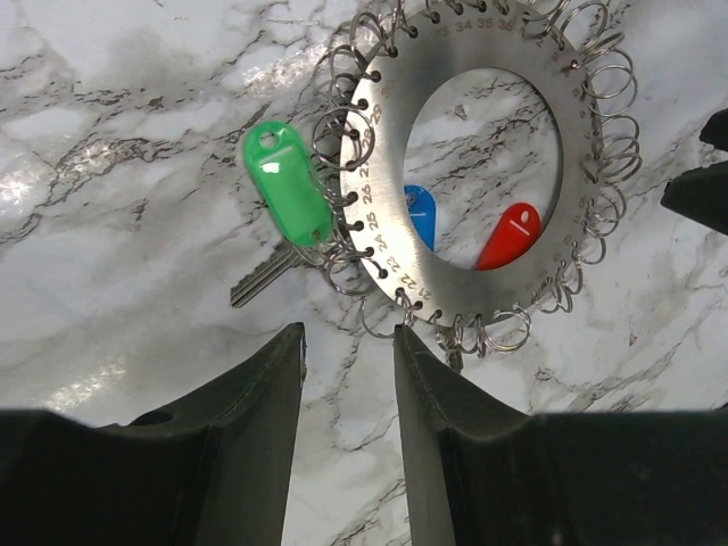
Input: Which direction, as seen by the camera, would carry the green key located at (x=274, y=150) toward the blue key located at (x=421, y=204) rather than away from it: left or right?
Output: right
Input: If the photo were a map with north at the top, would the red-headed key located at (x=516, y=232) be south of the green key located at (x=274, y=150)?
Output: yes
